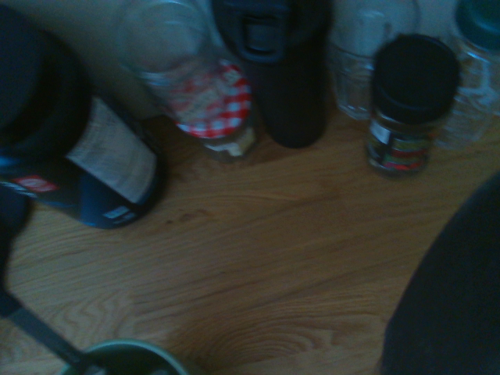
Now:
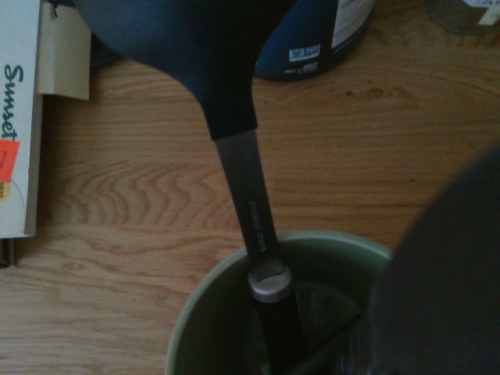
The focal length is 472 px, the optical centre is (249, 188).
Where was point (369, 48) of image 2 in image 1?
[175, 189]
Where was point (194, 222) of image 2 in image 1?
[83, 341]
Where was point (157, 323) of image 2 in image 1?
out of view
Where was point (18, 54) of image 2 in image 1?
out of view
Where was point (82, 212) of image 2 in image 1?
[7, 356]
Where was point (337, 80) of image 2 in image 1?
[159, 216]
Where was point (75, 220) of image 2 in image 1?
[4, 362]
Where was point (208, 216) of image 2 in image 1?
[92, 334]
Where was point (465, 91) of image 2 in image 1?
[242, 200]
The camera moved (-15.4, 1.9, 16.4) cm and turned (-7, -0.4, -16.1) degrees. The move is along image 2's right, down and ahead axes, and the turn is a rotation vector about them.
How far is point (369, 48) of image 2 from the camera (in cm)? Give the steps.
Match in image 1: (175, 189)
Lens distortion: small
Without the rotation = (175, 189) rotated by (7, 0.4, 16.1) degrees = (188, 111)
Shift in x = 188 − 369 = -181 px
Pixels from centre = 188 − 249 = -61 px
Depth = (focal length × move right − pixels from centre × move ahead) / shift = (472 × (-15.4) − (-61) × 16.4) / (-181) = (-7268.8 − (-1000.4)) / (-181) = -6268.4 / (-181) = 34.6 cm
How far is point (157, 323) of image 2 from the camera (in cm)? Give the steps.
Match in image 1: out of view, so can't triangulate
Depth ≈ 32.7 cm
